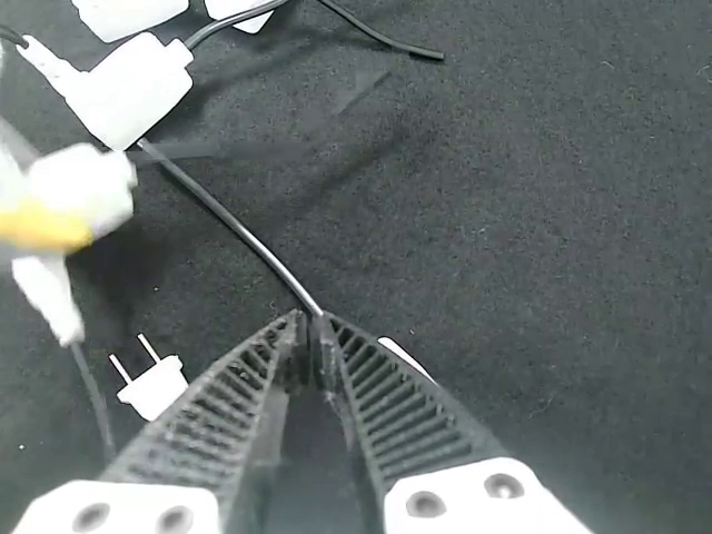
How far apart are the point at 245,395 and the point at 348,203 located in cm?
13.7

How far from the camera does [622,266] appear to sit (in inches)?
8.51

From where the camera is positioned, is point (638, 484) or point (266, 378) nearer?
point (266, 378)

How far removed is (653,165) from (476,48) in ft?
0.329

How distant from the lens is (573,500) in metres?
0.186

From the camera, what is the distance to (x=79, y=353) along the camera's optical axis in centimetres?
20.3

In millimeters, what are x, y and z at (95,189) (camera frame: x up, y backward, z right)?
(24, -171, -86)

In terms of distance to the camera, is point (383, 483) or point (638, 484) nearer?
point (383, 483)

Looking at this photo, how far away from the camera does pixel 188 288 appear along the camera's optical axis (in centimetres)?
21.2

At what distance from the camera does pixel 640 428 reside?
0.637 ft

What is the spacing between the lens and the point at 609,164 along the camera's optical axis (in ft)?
0.762

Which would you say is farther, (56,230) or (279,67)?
(279,67)

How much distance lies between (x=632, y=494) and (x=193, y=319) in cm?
18.0

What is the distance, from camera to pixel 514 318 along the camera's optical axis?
8.19 inches

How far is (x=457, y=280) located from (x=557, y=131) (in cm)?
9.0

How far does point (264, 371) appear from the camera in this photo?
11.0cm

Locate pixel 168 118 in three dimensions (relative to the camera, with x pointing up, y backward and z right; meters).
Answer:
(0.067, -0.239, -0.086)
